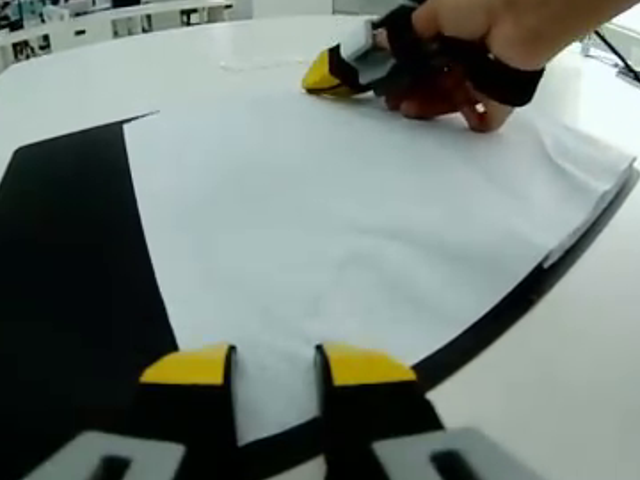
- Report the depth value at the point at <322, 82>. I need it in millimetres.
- approximately 308 millimetres
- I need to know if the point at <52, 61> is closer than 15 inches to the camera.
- no
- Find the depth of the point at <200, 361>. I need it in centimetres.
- approximately 10.3 centimetres
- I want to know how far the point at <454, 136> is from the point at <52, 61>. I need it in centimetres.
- approximately 84.2 centimetres
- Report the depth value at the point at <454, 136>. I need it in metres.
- approximately 0.259 metres
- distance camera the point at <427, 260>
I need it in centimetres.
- approximately 16.4 centimetres
